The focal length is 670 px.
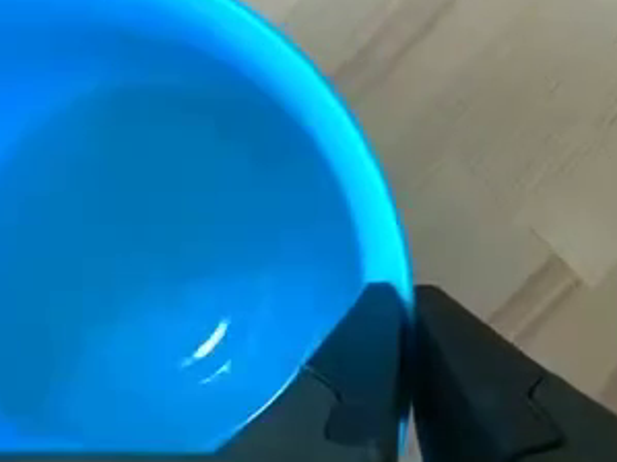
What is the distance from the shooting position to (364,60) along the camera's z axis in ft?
0.471

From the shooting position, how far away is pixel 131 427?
151 mm

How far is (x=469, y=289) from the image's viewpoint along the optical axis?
14.7 centimetres

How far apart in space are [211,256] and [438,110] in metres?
0.059

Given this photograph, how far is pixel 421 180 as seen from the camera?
14.6 centimetres

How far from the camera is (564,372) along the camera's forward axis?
0.148 meters

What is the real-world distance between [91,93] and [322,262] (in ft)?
0.194

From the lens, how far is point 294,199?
0.463 feet

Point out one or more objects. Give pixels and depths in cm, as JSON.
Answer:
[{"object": "blue bowl", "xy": [25, 221], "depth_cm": 14.7}]

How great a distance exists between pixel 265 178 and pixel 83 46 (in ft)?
0.142

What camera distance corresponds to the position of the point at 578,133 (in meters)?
0.141

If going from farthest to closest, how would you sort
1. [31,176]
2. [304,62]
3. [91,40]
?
[31,176] → [91,40] → [304,62]

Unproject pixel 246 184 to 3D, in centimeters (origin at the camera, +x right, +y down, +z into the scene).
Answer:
(-1.3, -1.0, 14.3)

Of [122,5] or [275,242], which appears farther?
[275,242]

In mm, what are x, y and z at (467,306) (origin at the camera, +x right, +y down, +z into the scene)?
(36, 17, 148)

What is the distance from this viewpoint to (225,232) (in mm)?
146

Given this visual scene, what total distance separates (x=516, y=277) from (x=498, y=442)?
0.090 m

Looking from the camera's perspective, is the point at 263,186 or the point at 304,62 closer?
the point at 304,62
